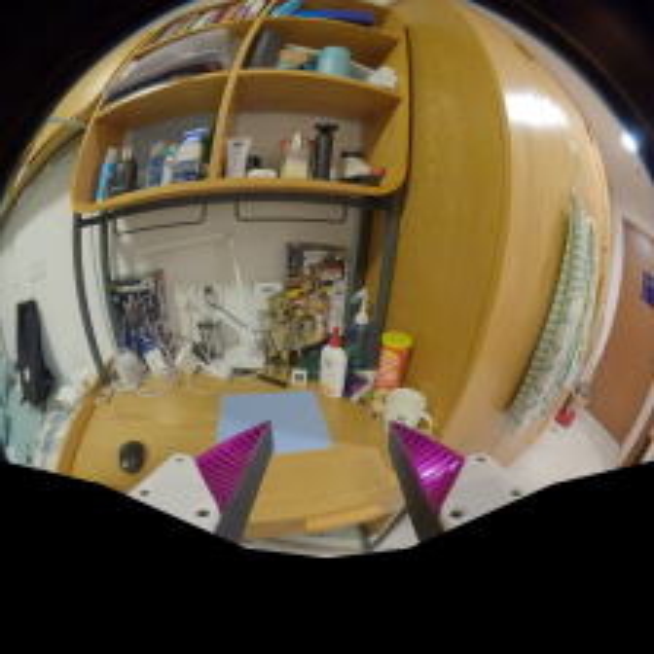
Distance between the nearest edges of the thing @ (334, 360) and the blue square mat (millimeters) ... 32
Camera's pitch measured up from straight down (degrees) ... 64
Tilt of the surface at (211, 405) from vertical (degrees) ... 90
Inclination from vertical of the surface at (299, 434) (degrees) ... 90
